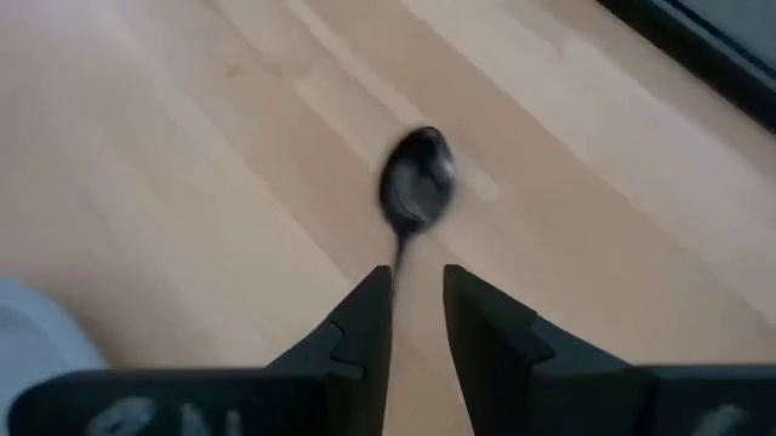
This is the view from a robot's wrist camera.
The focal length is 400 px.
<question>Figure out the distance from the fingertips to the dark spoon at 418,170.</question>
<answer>approximately 110 mm</answer>
